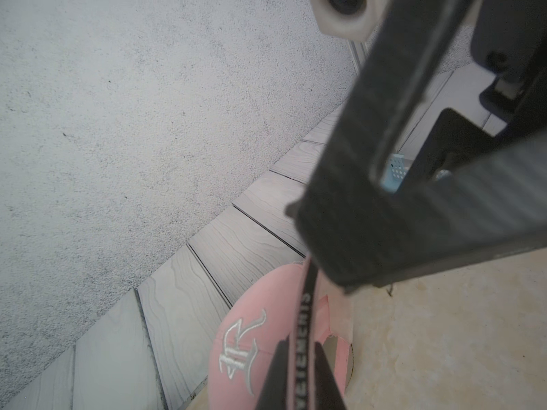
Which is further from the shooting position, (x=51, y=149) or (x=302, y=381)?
(x=51, y=149)

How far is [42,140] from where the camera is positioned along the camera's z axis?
1.211 feet

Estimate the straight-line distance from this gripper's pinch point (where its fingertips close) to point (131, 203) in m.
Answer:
0.432

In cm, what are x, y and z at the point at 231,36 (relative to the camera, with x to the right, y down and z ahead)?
(-8.3, -32.2, 49.9)

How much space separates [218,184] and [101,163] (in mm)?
198

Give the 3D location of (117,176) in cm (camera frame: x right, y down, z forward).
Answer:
(-26.5, -4.4, 42.0)

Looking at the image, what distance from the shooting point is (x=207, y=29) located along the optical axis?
47.6 centimetres

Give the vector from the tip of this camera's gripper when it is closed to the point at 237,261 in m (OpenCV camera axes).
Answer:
(-0.088, 0.070, 0.443)

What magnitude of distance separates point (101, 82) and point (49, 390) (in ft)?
1.573

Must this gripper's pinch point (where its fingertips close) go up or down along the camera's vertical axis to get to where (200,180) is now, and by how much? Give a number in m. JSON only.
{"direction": "up", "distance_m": 0.101}

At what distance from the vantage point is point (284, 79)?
0.573 metres

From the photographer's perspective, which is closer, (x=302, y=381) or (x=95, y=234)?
(x=302, y=381)

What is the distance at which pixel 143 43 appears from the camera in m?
0.425

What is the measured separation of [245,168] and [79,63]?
0.306 metres

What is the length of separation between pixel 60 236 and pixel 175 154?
21.4 centimetres

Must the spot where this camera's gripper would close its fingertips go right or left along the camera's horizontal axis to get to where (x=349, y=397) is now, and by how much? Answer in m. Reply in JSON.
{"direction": "right", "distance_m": 0.106}

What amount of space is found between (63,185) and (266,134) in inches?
15.02

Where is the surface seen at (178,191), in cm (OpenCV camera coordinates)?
(-18.6, -2.3, 47.5)

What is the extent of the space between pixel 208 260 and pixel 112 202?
198 mm

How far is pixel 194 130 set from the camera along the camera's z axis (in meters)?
0.482

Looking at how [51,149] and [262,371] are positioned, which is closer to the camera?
[262,371]

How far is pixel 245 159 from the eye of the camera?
1.788ft

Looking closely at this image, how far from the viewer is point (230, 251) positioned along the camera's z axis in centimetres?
52.8

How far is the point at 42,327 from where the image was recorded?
0.389 metres

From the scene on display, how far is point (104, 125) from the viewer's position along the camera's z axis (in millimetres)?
406

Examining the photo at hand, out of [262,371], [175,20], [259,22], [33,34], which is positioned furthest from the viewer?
[259,22]

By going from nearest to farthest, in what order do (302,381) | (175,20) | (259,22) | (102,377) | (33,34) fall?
(302,381) → (33,34) → (102,377) → (175,20) → (259,22)
